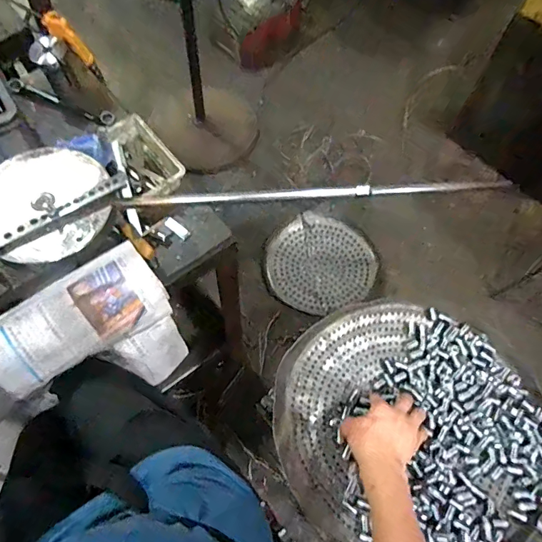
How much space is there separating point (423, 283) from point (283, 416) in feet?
3.856

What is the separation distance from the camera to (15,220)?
0.537 metres

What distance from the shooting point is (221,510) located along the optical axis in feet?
1.670

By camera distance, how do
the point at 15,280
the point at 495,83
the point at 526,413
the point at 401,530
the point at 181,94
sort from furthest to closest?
the point at 181,94 → the point at 495,83 → the point at 526,413 → the point at 15,280 → the point at 401,530

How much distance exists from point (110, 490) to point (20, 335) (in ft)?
0.847

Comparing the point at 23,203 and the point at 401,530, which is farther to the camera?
the point at 23,203

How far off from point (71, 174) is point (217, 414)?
906mm

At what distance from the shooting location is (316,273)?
5.013ft

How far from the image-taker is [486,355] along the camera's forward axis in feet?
2.263

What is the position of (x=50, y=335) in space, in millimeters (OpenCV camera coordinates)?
(-327, 97, 598)

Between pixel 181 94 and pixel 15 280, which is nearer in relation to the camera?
pixel 15 280

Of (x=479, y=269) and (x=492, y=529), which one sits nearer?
(x=492, y=529)

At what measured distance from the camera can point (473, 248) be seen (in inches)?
62.93

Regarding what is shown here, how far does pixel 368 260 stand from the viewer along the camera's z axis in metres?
1.530

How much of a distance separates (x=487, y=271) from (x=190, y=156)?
136.8cm

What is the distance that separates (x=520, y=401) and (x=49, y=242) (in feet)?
2.321

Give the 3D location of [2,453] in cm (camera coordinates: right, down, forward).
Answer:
(-48.3, 32.9, 70.7)

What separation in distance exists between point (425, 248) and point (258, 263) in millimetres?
620

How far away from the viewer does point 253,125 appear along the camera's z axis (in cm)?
215.2

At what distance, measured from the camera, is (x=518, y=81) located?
160.9cm

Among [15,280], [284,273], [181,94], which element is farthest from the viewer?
[181,94]

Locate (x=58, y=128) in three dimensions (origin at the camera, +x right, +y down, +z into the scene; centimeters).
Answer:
(-42.8, -28.2, 83.8)

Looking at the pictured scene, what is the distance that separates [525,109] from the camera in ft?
5.262
